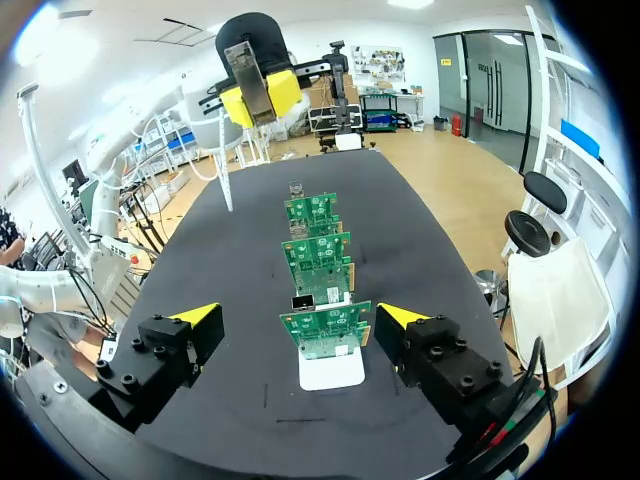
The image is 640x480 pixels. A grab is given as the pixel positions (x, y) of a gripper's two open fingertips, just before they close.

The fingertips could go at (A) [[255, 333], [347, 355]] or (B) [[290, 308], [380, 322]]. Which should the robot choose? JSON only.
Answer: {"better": "B", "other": "slips"}

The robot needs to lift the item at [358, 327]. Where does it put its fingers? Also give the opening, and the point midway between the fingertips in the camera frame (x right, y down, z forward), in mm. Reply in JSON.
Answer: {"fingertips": [[273, 326], [382, 318]], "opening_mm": 87, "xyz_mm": [16, 71, 153]}

